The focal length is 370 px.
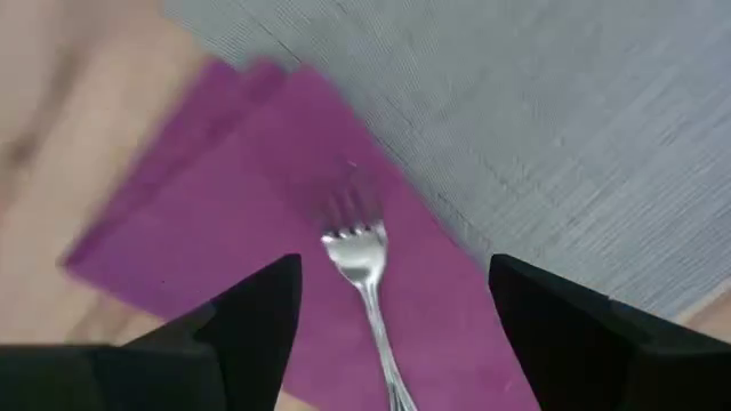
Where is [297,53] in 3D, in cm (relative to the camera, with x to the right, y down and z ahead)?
(-2.7, -6.0, 14.1)

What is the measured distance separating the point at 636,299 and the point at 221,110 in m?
0.24

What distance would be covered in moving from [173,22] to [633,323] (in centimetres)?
16.1

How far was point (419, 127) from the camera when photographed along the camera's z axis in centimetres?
15.8

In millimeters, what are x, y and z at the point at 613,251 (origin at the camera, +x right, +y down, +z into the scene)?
(131, 23, 196)

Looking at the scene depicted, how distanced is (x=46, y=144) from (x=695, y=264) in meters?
0.32

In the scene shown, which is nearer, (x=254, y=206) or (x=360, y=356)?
(x=254, y=206)

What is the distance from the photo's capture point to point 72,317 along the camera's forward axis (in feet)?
0.57

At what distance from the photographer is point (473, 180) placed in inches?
6.69

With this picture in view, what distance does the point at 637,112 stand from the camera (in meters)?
0.17

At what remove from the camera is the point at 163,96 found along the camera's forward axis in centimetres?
14.1

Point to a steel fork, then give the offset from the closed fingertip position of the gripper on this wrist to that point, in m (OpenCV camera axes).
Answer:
(366,290), offset (-0.011, 0.021, 0.070)

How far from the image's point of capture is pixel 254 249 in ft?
0.56

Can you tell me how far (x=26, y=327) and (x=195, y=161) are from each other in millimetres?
119

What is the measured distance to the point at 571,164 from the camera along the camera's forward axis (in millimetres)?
173

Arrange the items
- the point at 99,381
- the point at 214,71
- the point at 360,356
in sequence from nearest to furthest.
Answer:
the point at 99,381 < the point at 214,71 < the point at 360,356

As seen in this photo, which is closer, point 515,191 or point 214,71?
point 214,71

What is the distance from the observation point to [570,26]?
5.85 inches
